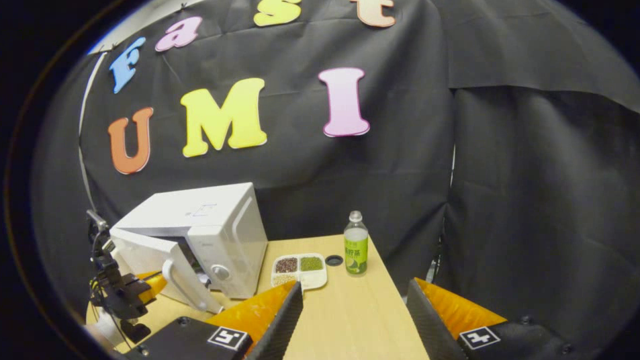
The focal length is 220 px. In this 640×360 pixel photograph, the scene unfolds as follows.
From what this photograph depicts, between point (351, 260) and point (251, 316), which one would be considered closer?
point (251, 316)

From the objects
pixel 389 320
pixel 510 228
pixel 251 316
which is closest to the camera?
pixel 251 316

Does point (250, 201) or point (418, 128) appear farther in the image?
point (418, 128)

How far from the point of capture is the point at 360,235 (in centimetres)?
48.7

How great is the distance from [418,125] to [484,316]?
31.49 inches

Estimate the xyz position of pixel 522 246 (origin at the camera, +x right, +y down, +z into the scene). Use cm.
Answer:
(62.8, 21.8, 41.2)

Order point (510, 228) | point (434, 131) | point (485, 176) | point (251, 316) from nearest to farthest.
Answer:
point (251, 316) → point (510, 228) → point (485, 176) → point (434, 131)

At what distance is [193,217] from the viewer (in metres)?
0.434

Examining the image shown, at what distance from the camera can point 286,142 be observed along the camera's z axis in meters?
0.774

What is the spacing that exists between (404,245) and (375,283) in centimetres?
46.6

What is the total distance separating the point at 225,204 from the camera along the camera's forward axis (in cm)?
50.1

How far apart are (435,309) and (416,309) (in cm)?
2.2

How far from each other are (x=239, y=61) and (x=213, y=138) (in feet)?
1.178

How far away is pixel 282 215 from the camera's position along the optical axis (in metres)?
0.835

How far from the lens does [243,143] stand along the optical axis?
2.546ft

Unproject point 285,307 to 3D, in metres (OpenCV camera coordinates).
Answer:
(-0.022, 0.080, 0.100)

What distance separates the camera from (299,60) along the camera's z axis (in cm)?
69.3

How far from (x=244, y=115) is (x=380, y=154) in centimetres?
54.3

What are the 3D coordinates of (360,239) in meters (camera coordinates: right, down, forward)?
(0.096, 0.160, 0.485)

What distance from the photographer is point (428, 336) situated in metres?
0.072

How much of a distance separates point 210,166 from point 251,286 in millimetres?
552

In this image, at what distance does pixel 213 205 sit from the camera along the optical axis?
0.502 meters
